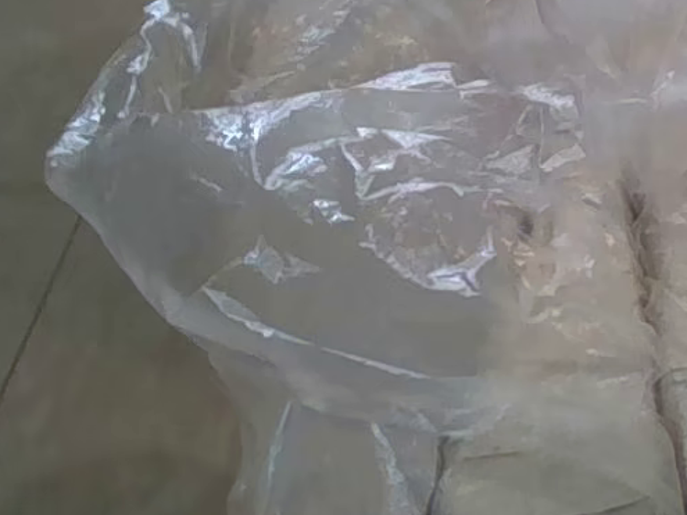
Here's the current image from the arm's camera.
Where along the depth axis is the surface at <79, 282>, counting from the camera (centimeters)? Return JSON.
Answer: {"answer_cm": 95.0}
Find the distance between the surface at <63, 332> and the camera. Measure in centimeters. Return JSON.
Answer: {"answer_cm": 91.9}
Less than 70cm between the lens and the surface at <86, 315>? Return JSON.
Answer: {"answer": false}
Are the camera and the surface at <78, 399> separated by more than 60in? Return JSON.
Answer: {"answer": false}
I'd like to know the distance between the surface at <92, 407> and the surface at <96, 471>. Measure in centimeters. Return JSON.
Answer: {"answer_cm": 6.1}
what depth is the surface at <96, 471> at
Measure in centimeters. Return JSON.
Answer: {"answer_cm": 83.1}
